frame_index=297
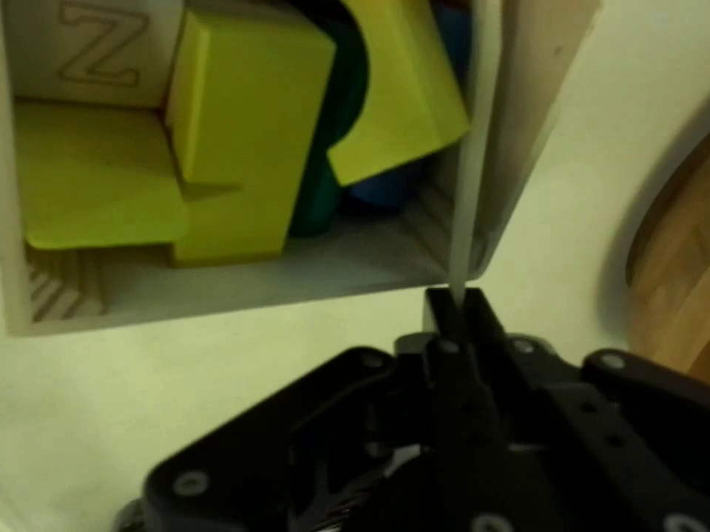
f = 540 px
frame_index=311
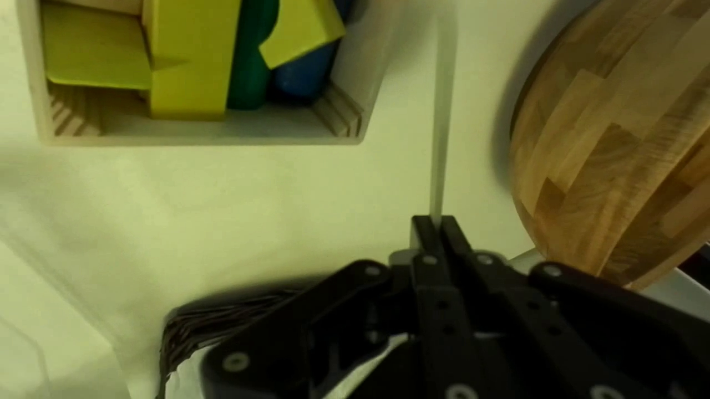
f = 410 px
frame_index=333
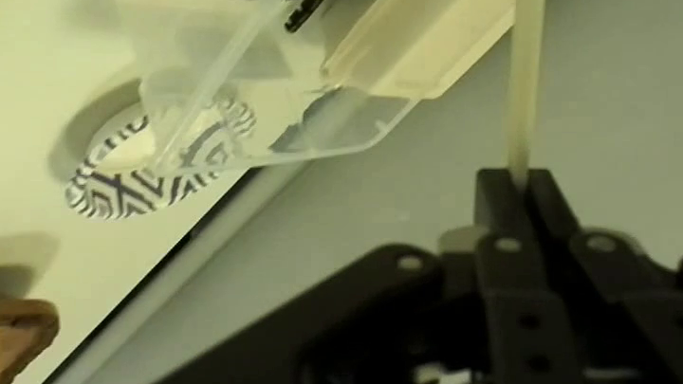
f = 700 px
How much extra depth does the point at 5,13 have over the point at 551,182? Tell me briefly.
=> 0.229 meters.
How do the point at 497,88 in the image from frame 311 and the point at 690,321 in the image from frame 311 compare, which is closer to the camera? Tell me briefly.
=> The point at 690,321 in the image from frame 311 sits closer.
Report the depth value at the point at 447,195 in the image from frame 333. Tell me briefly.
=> Somewhere near 0.655 meters.
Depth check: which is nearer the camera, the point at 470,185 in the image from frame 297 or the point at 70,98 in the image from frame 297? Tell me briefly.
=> I'd say the point at 70,98 in the image from frame 297.
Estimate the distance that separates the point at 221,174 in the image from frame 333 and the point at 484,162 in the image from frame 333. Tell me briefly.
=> approx 0.251 meters
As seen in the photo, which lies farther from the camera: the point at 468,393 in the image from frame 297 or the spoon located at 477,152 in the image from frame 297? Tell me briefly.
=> Probably the spoon located at 477,152 in the image from frame 297.
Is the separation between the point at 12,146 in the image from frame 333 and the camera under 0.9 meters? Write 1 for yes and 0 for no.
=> 1
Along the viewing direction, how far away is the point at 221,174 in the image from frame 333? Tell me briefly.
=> Estimated at 0.679 meters.
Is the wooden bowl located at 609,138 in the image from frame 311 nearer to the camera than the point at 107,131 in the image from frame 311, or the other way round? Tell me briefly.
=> Closer: the point at 107,131 in the image from frame 311
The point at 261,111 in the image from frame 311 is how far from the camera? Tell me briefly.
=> That's 0.196 meters.
